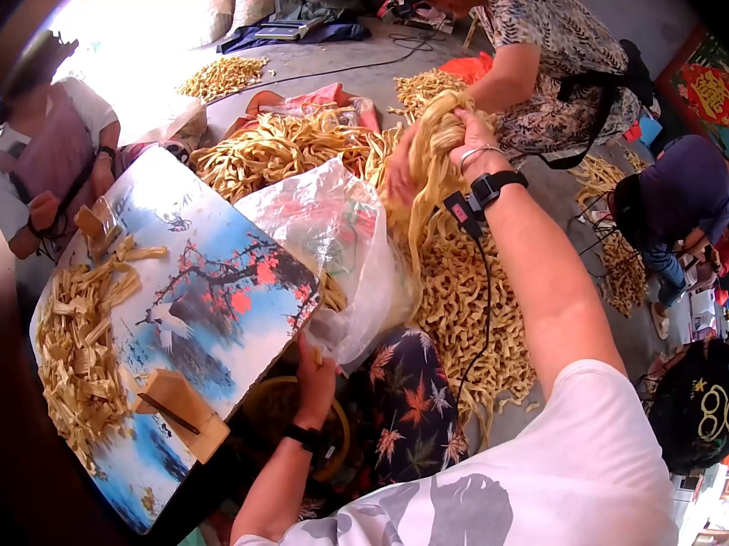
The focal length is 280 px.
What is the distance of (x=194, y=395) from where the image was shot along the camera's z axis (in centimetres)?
30.0

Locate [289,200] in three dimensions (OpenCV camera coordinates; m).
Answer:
(-0.162, -0.158, 0.577)

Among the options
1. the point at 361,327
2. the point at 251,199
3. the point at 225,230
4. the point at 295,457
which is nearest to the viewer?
the point at 295,457

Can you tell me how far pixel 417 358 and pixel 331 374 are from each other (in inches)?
5.94

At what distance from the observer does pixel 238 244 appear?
0.394 m

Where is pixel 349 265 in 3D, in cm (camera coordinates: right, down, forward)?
(-3.2, -1.6, 59.2)

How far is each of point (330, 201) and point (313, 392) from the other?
41.5 cm

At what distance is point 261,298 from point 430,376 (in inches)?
11.96

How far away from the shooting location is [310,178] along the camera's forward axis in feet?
1.991

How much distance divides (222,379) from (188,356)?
0.209 feet

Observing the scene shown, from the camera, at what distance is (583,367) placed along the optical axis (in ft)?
0.525

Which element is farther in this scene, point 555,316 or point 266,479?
point 266,479

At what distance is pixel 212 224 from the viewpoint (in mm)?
404

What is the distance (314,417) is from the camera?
1.221 ft

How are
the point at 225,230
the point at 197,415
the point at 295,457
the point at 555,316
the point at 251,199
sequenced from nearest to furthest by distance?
1. the point at 555,316
2. the point at 197,415
3. the point at 295,457
4. the point at 225,230
5. the point at 251,199

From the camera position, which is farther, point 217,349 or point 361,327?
point 361,327

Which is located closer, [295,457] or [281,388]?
[295,457]

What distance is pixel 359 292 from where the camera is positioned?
49.2 cm

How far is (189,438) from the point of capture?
27.1 centimetres

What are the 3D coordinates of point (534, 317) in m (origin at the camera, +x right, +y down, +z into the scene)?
(0.175, 0.043, 0.250)

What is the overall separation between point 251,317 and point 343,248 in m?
0.285

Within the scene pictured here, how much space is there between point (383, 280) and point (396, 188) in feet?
0.592

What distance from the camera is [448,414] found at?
16.46 inches
